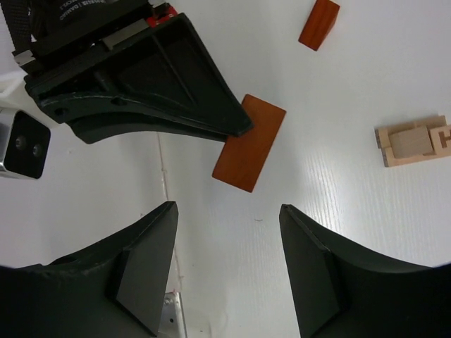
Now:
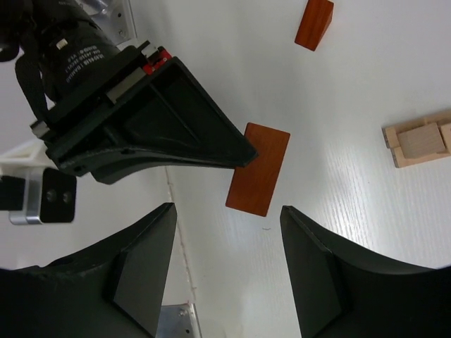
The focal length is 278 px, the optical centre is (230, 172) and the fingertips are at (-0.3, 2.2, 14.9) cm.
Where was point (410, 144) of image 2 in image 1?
[401, 145]
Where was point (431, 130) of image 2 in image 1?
[421, 132]
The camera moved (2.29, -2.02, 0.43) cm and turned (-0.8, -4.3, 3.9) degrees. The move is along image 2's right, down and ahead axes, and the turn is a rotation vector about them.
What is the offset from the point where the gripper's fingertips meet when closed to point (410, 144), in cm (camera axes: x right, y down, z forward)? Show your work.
Same point in image 1: (401, 145)
Lens distortion: small
Without the rotation = (401, 145) rotated by (0.8, 4.3, -3.9) degrees = (429, 127)
Parallax in x = 429 - 410 = 19 px
Pixels from centre = 429 - 230 = 199 px
Depth = (focal length · move right - pixels from centre · move ahead) / parallax = (278 · 2.29 - 199 · 0.43) / 19 = (636.62 - 85.57) / 19 = 551.05 / 19 = 29.0 cm
Right of the camera ≈ 19.0 cm
Down from the camera ≈ -2.9 cm
From the fingertips = (right, down, depth) - fingertips = (19.0, -2.9, 29.0) - (-0.3, 2.2, 14.9) = (19.3, -5.1, 14.1) cm
Between the fingers? no
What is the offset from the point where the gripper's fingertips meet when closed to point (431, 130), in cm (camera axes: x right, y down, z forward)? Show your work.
Same point in image 1: (421, 132)
Lens distortion: small
Without the rotation = (421, 132) rotated by (0.8, 4.3, -3.9) degrees = (450, 111)
Parallax in x = 450 - 431 = 19 px
Pixels from centre = 450 - 230 = 220 px
Depth = (focal length · move right - pixels from centre · move ahead) / parallax = (278 · 2.29 - 220 · 0.43) / 19 = (636.62 - 94.6) / 19 = 542.02 / 19 = 28.5 cm
Right of the camera ≈ 20.9 cm
Down from the camera ≈ -4.4 cm
From the fingertips = (right, down, depth) - fingertips = (20.9, -4.4, 28.5) - (-0.3, 2.2, 14.9) = (21.2, -6.6, 13.6) cm
Between the fingers? no
